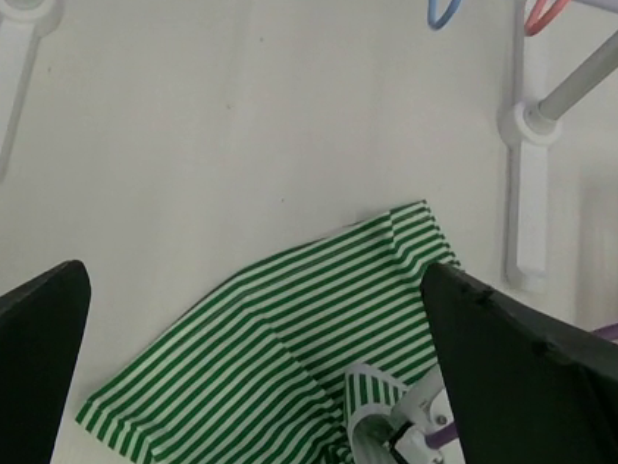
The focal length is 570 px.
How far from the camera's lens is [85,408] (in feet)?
1.372

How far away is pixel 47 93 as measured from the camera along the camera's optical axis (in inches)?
19.55

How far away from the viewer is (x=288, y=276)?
0.496 m

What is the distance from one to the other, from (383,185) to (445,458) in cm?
30.2

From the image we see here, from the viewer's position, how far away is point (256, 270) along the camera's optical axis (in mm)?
491

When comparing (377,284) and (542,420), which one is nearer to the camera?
(542,420)

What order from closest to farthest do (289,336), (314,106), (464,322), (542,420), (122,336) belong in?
(542,420) < (464,322) < (122,336) < (289,336) < (314,106)

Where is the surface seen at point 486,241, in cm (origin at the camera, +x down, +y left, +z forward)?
(0.9, -17.0, 56.3)

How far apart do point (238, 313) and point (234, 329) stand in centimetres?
1.4

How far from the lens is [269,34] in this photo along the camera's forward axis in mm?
582

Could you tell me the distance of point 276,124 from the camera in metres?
0.547

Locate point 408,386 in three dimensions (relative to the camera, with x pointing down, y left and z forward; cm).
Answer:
(12.9, -8.3, 49.0)

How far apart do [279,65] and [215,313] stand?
26.1 centimetres

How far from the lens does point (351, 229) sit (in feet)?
1.729

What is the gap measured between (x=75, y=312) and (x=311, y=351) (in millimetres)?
356

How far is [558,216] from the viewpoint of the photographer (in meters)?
0.596

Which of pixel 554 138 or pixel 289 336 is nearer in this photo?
pixel 289 336

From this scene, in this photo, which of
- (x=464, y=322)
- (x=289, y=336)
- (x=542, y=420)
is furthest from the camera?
(x=289, y=336)

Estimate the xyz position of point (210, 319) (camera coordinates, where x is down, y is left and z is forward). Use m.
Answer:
(0.071, 0.081, 0.467)

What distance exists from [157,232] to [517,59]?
0.445 meters

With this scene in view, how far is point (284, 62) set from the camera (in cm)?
57.4

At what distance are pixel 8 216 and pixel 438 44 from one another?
474 mm

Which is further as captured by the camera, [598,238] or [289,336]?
[598,238]
